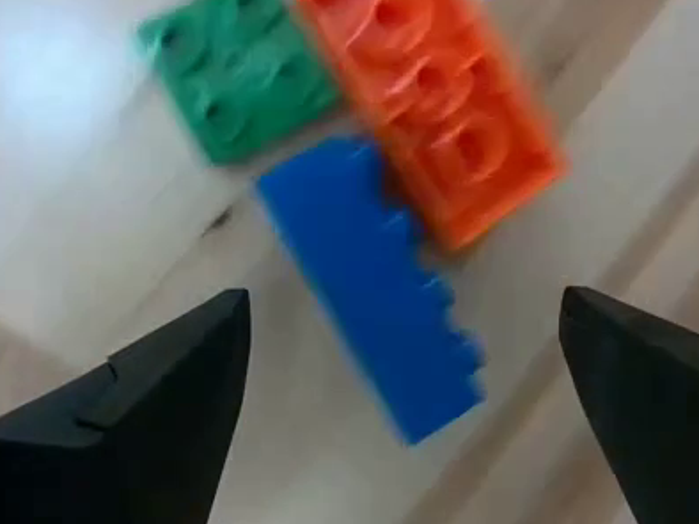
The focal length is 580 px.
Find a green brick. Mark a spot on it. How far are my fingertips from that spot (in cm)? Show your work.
Where the fingertips would meet: pixel (404, 317), depth: about 11.0 cm
Green brick: pixel (236, 63), depth: about 11.6 cm
Ahead = object depth - fingertip depth = 11.6 - 11.0 = 0.6 cm
Right of the fingertips: about -3.3 cm
Down from the fingertips: about -5.0 cm
Total distance = sqrt(ahead^2 + right^2 + down^2) = sqrt(0.6^2 + (-3.3)^2 + (-5.0)^2) = 6.0 cm
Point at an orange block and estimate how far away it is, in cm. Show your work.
Position in the image: (442, 103)
Opposite edges: (366, 125), (498, 45)
Size in pixels = sqrt((498 - 366)^2 + (125 - 45)^2) = 154 px
Physical size: about 3.3 cm
Distance = focal length * physical size / size in pixels = 580 * 3.3 / 154 = 12.4 cm
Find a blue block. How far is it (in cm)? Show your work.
Position in the image: (352, 237)
Opposite edges: (307, 151), (447, 422)
Size in pixels = sqrt((447 - 307)^2 + (422 - 151)^2) = 305 px
Physical size: about 6.4 cm
Distance = focal length * physical size / size in pixels = 580 * 6.4 / 305 = 12.2 cm
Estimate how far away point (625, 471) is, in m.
0.086
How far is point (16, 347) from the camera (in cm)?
13.3
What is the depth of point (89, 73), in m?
0.128
